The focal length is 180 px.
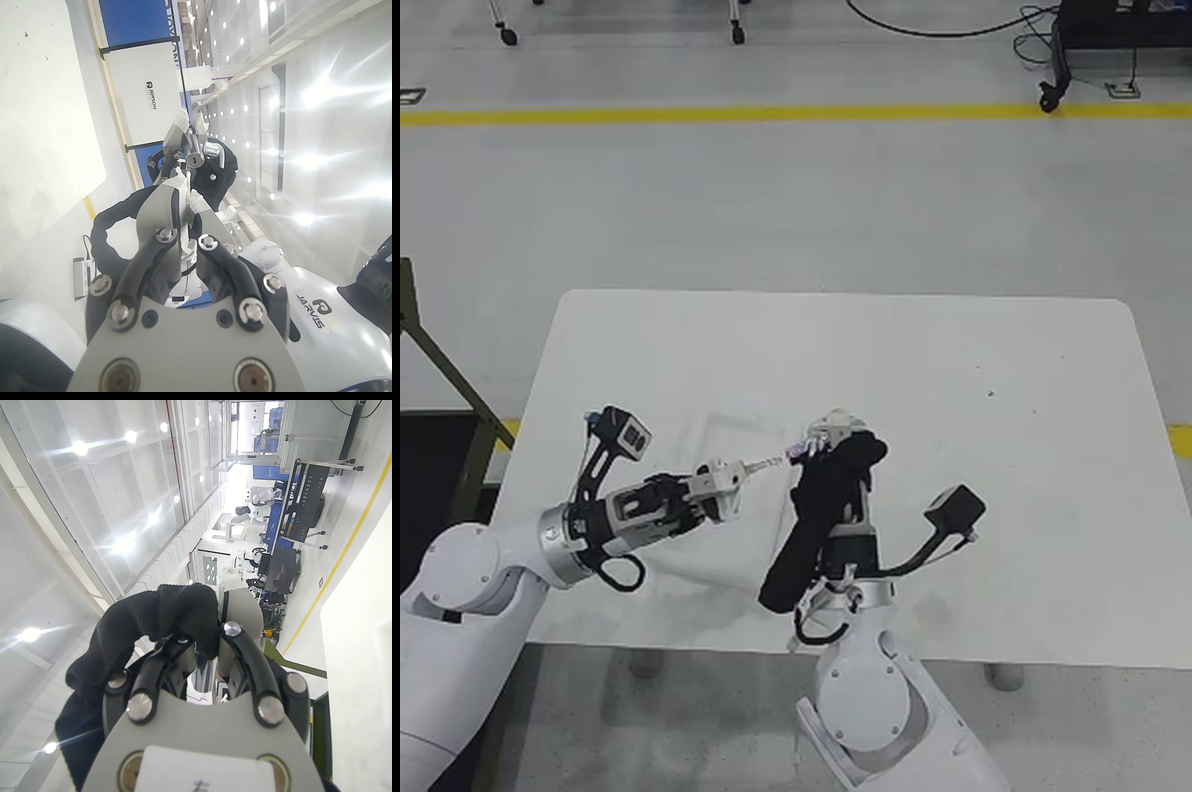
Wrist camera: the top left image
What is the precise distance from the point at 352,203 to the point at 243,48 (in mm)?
4827

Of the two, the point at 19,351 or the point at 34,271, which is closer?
the point at 19,351

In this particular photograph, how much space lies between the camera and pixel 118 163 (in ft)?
8.955

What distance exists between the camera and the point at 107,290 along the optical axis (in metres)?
0.070

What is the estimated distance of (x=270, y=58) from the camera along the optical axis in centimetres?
413.2

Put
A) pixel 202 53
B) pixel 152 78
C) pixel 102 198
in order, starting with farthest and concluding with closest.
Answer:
pixel 202 53
pixel 152 78
pixel 102 198

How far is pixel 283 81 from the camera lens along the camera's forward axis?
426.9cm

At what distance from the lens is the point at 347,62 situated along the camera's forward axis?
2.877 m

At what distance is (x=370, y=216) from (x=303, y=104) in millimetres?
2614

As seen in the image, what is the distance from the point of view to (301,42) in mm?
3496

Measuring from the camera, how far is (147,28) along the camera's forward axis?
226.5 centimetres

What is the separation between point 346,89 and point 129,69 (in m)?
3.682

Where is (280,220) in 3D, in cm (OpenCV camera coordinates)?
(251.3, 72.3, 530.3)

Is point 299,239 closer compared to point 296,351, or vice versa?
point 296,351

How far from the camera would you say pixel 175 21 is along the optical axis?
2296 mm

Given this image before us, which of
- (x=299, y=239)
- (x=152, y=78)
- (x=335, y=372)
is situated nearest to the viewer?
(x=335, y=372)

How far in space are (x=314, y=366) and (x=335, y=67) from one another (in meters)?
4.546

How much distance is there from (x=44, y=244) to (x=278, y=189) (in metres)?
5.341

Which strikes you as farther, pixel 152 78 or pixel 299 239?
pixel 299 239

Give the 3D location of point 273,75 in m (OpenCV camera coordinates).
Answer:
(2.006, -3.133, 4.521)

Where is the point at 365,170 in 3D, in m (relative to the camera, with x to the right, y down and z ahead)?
(3.004, -0.441, 3.037)

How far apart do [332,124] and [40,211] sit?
14.808 ft

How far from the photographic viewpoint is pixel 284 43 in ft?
11.549
